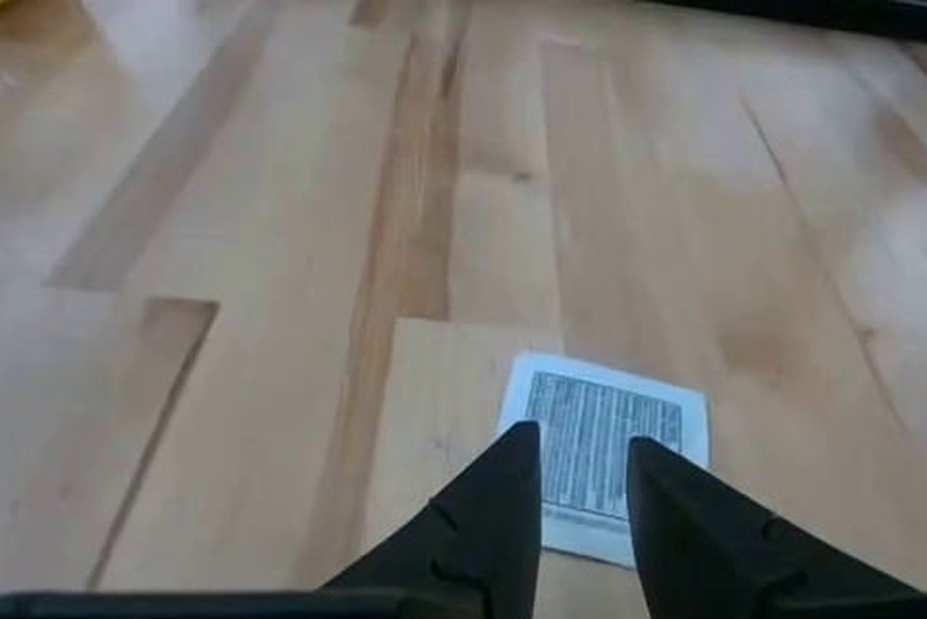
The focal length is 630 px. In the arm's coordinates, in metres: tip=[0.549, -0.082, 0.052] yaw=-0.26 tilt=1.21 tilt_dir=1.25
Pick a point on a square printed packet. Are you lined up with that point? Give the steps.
Square printed packet: at (606, 450)
Where the gripper would land, going straight down: (554, 541)
Offset right in the picture ≈ 0.012 m
Offset up in the picture ≈ 0.024 m
Picture right, in the arm's axes = (cos(yaw), sin(yaw)) = (cos(-0.26), sin(-0.26)) = (0.966, -0.257)
Picture up, in the arm's axes = (-sin(yaw), cos(yaw)) = (0.257, 0.966)
Move = offset right × picture right + offset up × picture up = 0.012 × (0.966, -0.257) + 0.024 × (0.257, 0.966) = (0.018, 0.020) m
Target = tip + move = (0.549, -0.082) + (0.018, 0.020) = (0.567, -0.062) m
Distance to move = √(0.018² + 0.020²) = 0.027 m
Lined up (within 0.02 m)? 0.027 ≥ 0.02, so no
